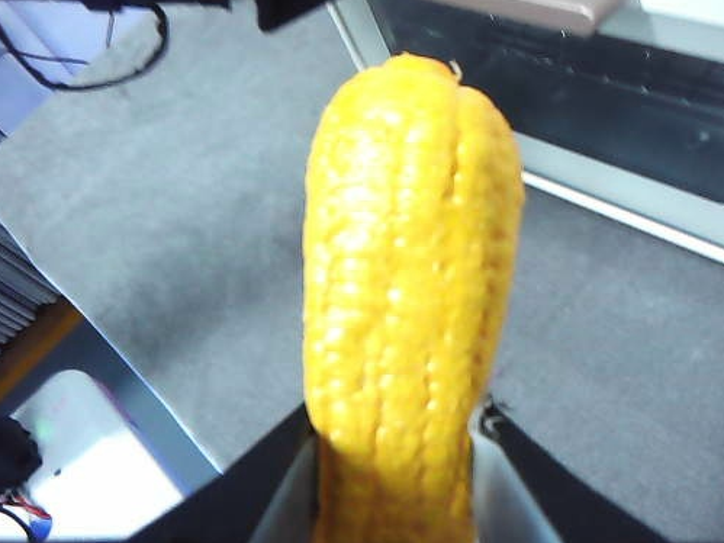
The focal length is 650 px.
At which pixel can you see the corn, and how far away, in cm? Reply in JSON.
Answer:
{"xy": [409, 278], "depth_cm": 10.6}

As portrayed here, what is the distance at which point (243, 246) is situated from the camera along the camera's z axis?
1.710ft

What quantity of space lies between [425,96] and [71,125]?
700 mm

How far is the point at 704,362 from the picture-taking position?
0.343 metres

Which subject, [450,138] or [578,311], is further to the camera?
[578,311]

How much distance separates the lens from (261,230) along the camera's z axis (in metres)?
0.524

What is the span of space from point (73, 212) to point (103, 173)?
48 millimetres

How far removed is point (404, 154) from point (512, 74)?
26.4cm

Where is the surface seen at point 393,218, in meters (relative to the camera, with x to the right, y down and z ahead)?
(0.005, -0.008, 0.105)

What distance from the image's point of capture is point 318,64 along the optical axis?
24.49 inches

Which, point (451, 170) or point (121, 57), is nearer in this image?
point (451, 170)

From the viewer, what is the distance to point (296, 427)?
0.114 metres

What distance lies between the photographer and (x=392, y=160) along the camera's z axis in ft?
0.344

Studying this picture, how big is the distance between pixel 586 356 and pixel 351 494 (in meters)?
0.288

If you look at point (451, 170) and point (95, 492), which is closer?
point (451, 170)

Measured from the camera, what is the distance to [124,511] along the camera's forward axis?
42.5cm

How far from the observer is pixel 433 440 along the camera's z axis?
10.9 cm

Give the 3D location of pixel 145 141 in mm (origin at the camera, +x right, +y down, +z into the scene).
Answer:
(-209, -126, 653)
